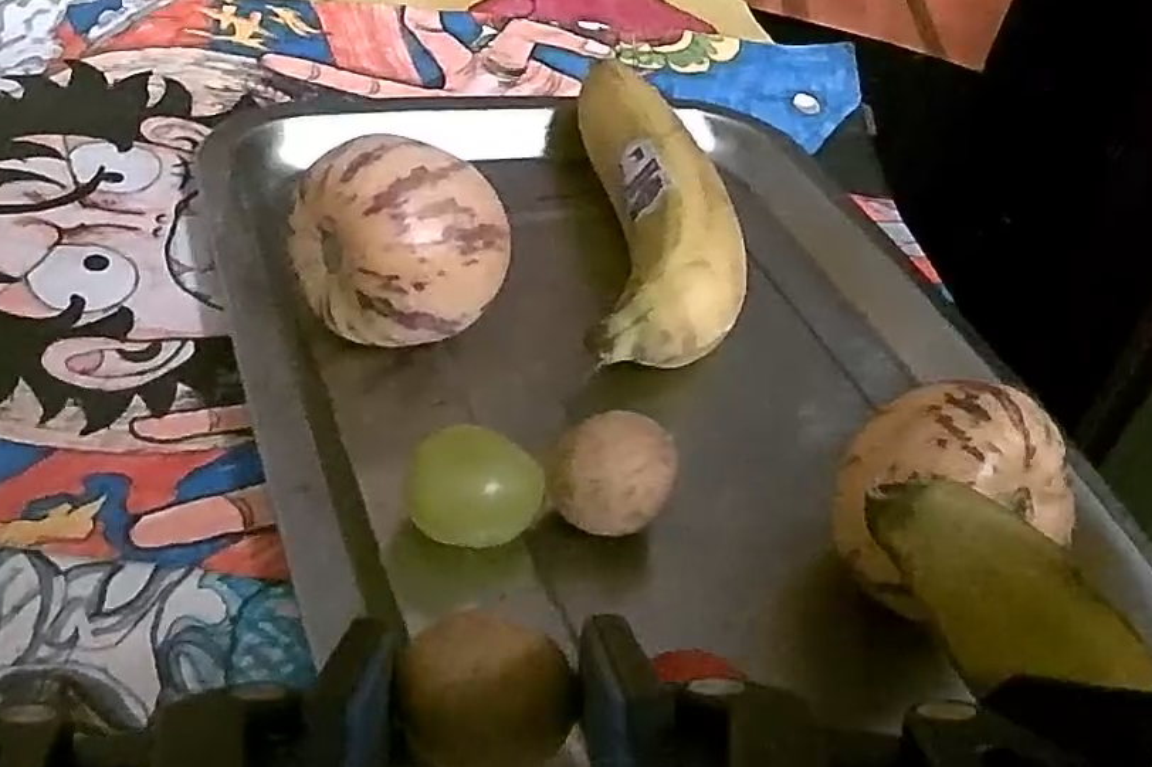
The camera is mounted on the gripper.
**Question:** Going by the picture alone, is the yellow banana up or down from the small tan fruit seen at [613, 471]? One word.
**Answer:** up

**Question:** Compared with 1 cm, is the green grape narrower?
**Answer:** nope

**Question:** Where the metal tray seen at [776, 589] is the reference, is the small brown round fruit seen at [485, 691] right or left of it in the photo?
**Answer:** left

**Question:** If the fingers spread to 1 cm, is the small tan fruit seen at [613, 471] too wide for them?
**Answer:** yep

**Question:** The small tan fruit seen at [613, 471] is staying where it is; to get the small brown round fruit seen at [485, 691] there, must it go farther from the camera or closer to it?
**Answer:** farther

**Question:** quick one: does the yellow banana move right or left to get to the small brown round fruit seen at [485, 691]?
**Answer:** left

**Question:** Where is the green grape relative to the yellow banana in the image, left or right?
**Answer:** left

